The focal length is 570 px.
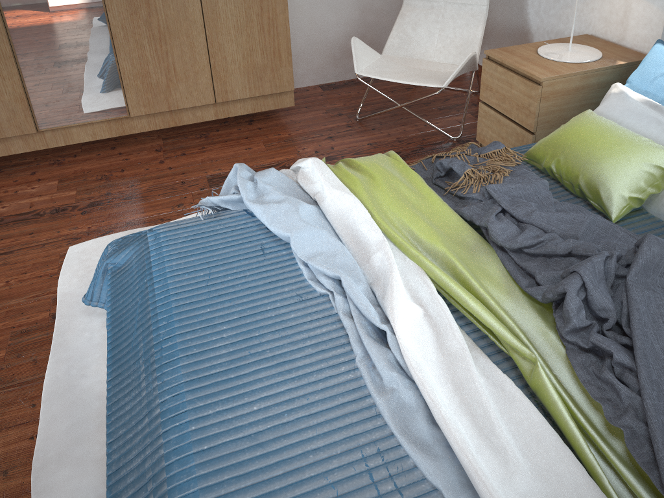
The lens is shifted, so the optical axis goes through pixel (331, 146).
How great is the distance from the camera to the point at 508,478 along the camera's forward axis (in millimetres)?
1035

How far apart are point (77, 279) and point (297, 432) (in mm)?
1267

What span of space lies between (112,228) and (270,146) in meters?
0.94

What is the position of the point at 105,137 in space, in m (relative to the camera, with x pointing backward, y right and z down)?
(-2.94, -1.18, -0.05)

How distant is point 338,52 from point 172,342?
105 inches

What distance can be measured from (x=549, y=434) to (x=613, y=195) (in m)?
0.92

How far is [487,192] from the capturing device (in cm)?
177

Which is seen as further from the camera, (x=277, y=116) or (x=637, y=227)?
(x=277, y=116)

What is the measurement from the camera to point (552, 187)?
2000 mm

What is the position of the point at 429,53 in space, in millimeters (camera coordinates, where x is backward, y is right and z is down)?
(-3341, 576, -548)

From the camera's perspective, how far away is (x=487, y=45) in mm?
3791

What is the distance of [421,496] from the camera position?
1059mm

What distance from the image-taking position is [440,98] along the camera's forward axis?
3.53m

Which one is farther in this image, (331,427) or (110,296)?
(110,296)

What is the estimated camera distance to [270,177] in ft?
6.46

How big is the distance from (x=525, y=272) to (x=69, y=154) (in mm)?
2508

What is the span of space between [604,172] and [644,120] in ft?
1.02

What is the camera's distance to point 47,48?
8.70 feet

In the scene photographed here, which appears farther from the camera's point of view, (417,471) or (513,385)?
(513,385)

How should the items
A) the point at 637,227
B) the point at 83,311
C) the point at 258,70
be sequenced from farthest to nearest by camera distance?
the point at 258,70, the point at 83,311, the point at 637,227

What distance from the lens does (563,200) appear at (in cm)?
193

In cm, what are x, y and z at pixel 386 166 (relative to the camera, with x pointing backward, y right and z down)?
(-200, 19, 7)

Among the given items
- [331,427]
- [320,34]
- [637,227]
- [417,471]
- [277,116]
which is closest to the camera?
[417,471]
